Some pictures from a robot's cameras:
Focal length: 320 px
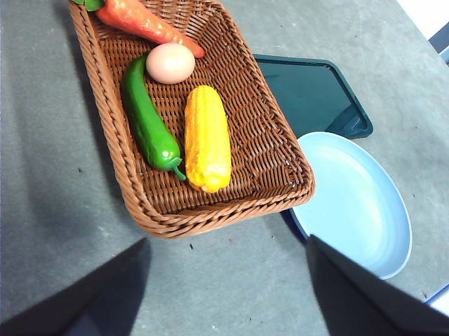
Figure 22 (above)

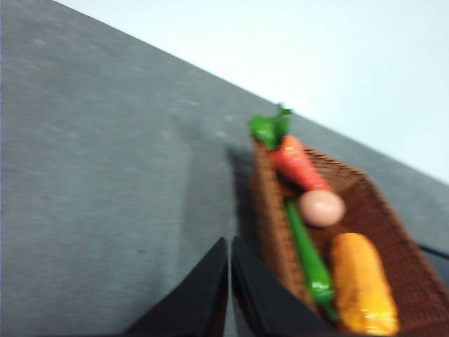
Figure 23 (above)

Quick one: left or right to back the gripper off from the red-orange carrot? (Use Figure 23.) Left
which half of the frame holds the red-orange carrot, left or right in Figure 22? Left
